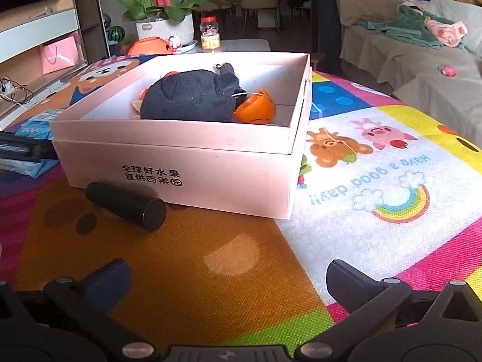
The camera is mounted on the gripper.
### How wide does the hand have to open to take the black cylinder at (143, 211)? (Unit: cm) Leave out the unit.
1.9

